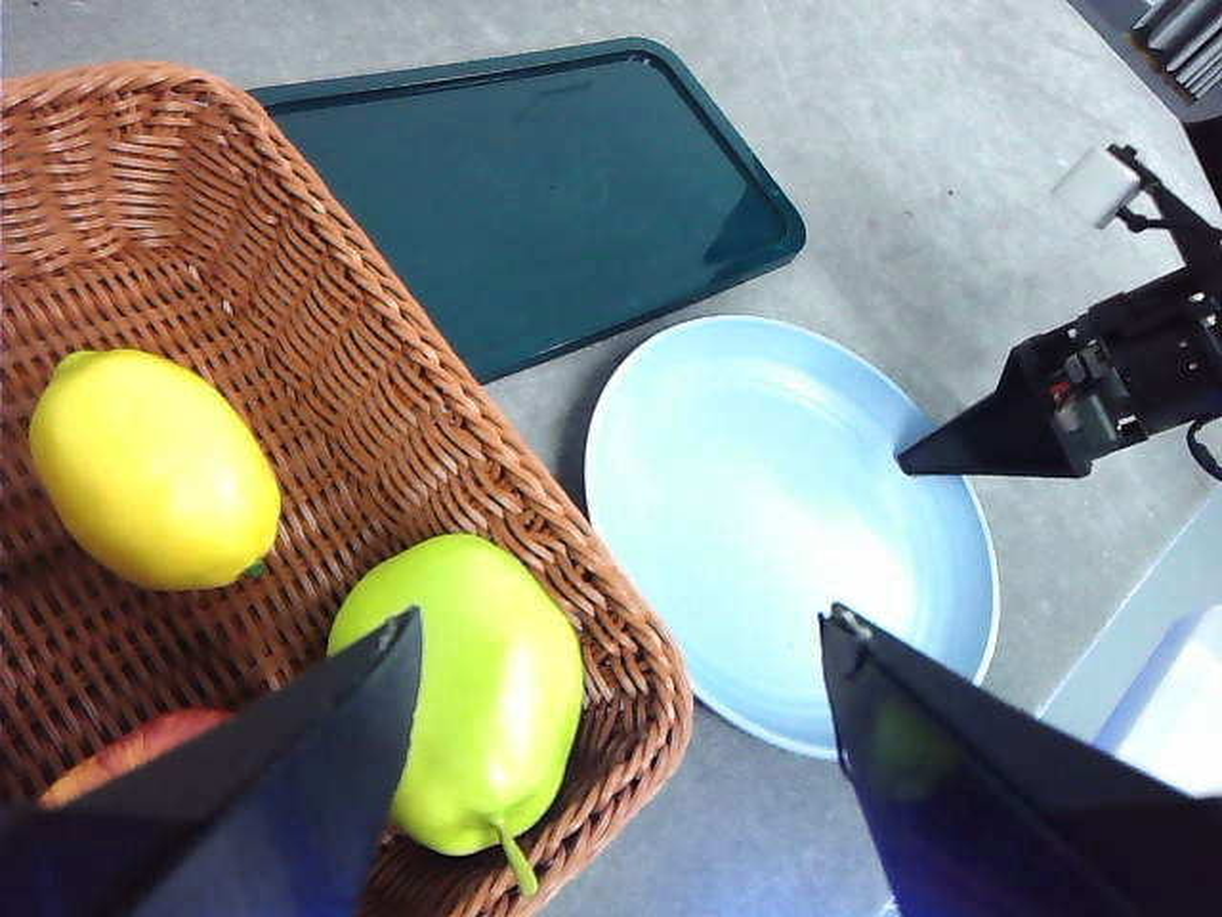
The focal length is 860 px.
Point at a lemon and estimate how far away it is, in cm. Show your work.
Position in the image: (155, 469)
Endpoints: (54, 374), (250, 570)
Size in the image = sqrt((250 - 54)^2 + (570 - 374)^2) = 277 px
Physical size: about 7.5 cm
Distance from the camera = focal length * physical size / size in the image = 860 * 7.5 / 277 = 23.3 cm
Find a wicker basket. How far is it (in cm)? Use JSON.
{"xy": [365, 365], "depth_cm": 29.8}
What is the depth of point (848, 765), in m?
0.10
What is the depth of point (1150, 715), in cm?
42.7
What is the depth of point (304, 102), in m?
0.39
